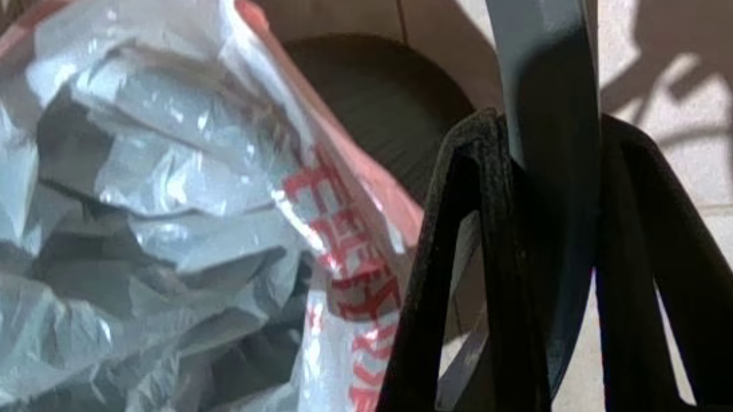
[INFO] distance from camera to the bin @ 375,92: 52.9 centimeters
[INFO] pixel 627,54 camera depth: 52.0 centimeters
[INFO] distance from the bin @ 375,92 to pixel 401,44: 5.8 centimeters
[INFO] spatial distance pixel 111,106 to pixel 627,54: 31.3 centimeters
[INFO] pixel 401,44 camera range: 57.0 centimeters
[INFO] pixel 384,36 distance from viewpoint: 57.3 centimeters
[INFO] viewer distance to pixel 111,106: 36.1 centimeters
[INFO] viewer distance to pixel 399,24: 56.7 centimeters
